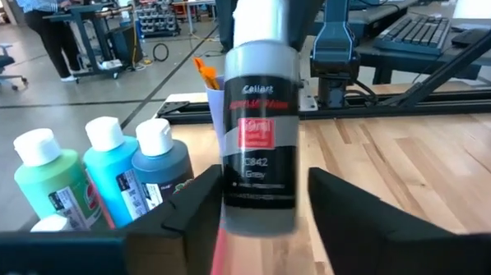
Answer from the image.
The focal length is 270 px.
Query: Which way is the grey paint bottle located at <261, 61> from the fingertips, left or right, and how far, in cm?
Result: Best guess: 0.2 cm left.
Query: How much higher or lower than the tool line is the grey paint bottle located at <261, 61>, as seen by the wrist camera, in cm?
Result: Go 4.5 cm up.
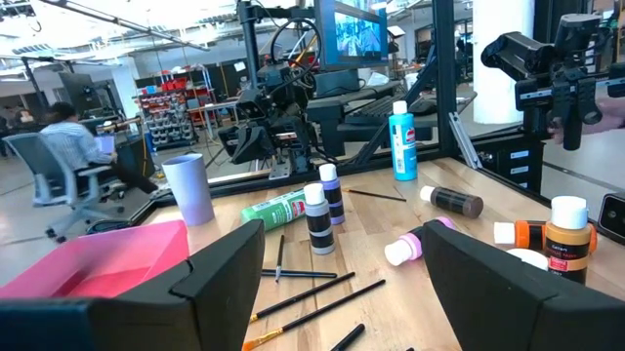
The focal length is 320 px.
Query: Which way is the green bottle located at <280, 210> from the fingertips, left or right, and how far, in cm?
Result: Best guess: 6.9 cm left.
